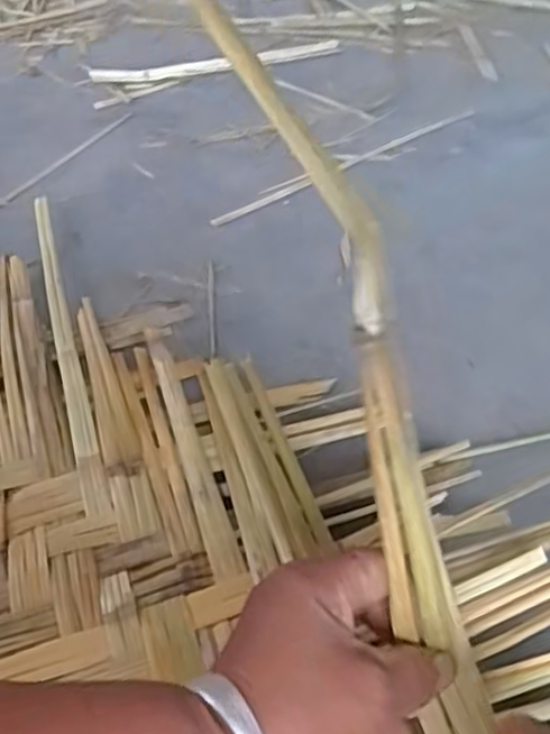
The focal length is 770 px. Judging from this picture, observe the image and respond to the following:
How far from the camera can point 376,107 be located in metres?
0.780

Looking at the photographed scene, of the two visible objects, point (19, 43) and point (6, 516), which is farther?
point (19, 43)

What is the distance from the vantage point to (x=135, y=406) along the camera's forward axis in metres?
0.502

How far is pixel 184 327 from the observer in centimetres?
58.1

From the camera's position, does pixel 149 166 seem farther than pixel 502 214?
Yes

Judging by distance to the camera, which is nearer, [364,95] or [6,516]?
[6,516]

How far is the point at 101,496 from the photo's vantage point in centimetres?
45.6

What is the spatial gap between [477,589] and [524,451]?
5.43 inches

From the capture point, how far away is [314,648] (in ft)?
0.963

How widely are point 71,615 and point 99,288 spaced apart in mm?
285

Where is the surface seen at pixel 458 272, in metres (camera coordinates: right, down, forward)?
(0.136, -0.071, 0.588)

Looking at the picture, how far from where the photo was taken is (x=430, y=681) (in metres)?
0.326

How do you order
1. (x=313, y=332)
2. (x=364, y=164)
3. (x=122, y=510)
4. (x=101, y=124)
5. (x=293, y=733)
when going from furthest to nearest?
1. (x=101, y=124)
2. (x=364, y=164)
3. (x=313, y=332)
4. (x=122, y=510)
5. (x=293, y=733)

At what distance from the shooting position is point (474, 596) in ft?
1.251

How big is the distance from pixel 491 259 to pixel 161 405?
10.79 inches

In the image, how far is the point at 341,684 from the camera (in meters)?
0.290

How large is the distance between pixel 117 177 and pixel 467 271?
1.139ft

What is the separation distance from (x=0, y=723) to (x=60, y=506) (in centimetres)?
22.0

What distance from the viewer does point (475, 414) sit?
0.521m

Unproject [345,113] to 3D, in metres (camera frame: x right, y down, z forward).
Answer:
(0.070, -0.254, 0.775)

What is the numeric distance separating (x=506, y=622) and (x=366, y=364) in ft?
0.508

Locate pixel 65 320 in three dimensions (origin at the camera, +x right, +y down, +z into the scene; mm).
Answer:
(-151, -34, 548)

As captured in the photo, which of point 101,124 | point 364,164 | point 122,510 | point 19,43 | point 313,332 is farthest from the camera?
point 19,43
